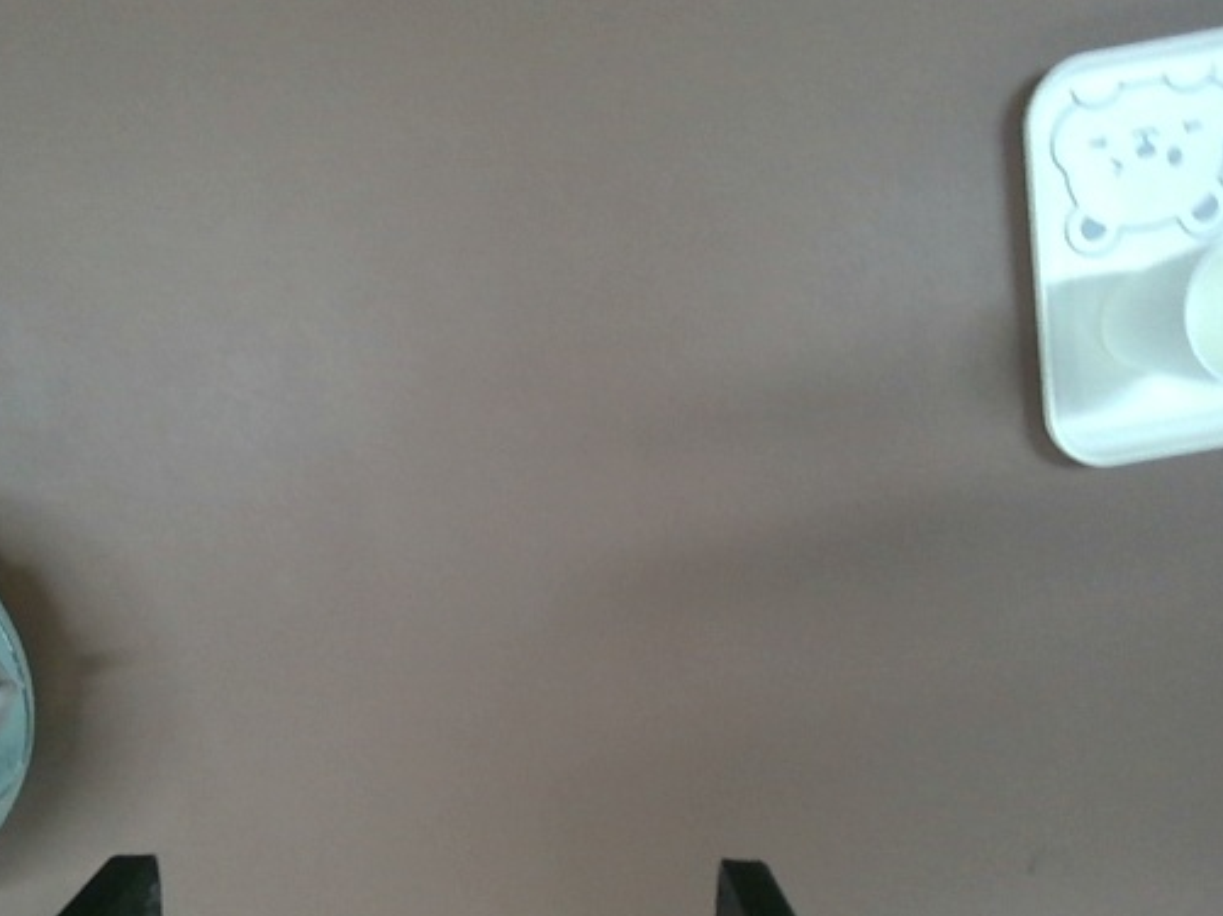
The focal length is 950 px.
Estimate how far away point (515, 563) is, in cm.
55.7
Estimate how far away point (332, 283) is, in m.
0.53
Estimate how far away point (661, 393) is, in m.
0.54
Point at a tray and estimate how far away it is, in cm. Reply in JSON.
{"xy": [1099, 327], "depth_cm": 53.2}
